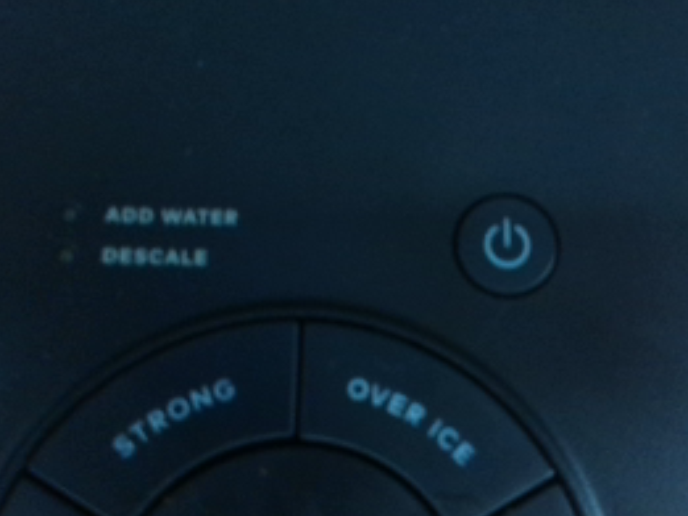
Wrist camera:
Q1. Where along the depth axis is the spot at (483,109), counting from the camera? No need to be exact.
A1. 10cm

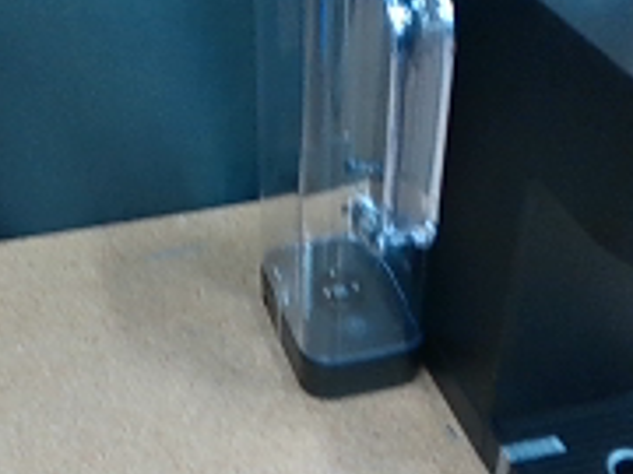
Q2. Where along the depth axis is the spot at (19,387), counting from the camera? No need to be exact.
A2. 64cm

